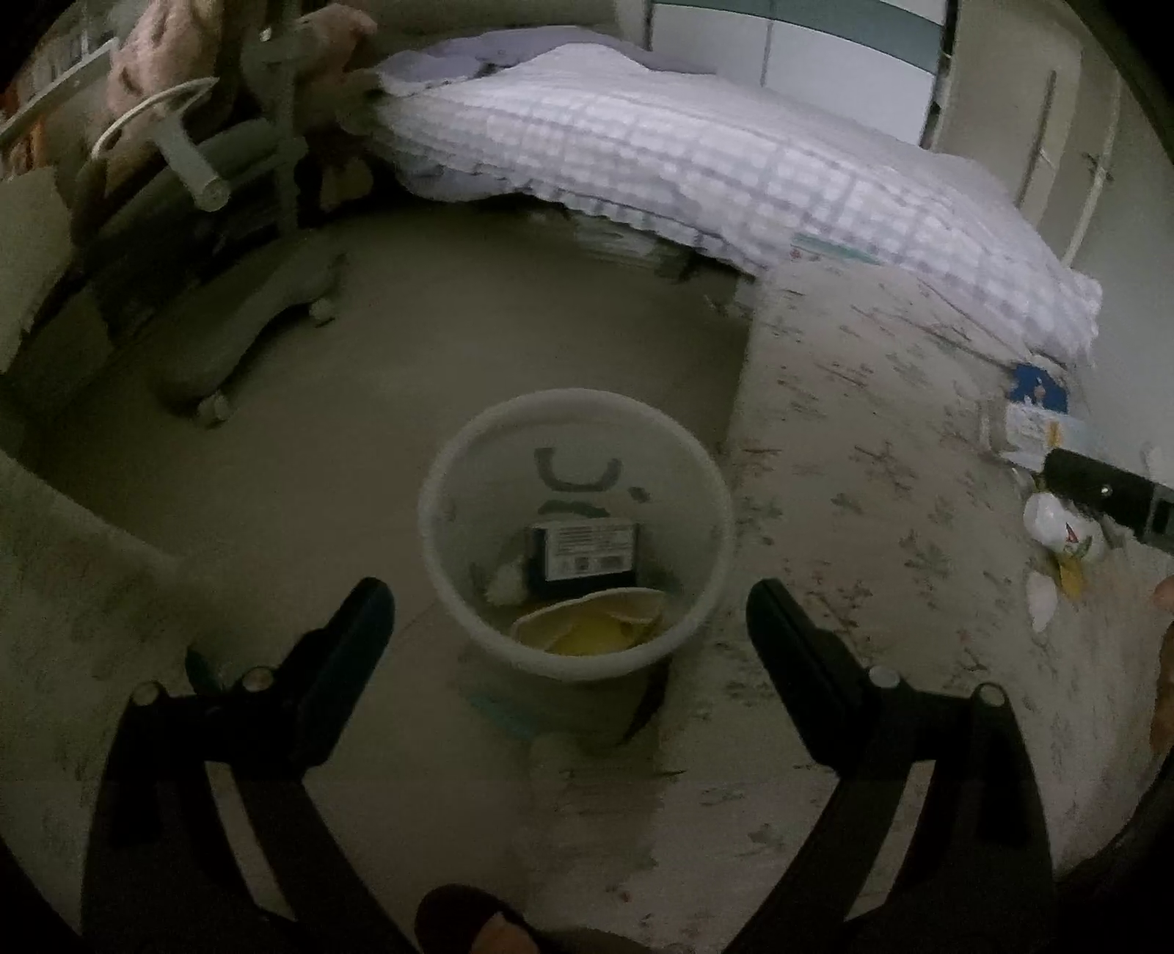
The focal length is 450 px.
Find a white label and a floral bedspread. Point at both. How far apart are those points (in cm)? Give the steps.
White label: at (580, 548), depth: about 33.5 cm
Floral bedspread: at (870, 498), depth: about 24.4 cm
Offset across the image: about 19.0 cm
Depth offset = 33.5 - 24.4 = 9.1 cm
Total distance = sqrt(offset across the image^2 + depth offset^2) = sqrt(19.0^2 + 9.1^2) = 21.1 cm
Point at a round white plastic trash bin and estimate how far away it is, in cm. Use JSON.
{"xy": [548, 455], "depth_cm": 34.9}
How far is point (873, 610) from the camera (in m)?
0.201
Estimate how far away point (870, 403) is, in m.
0.294
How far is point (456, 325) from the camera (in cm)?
82.9
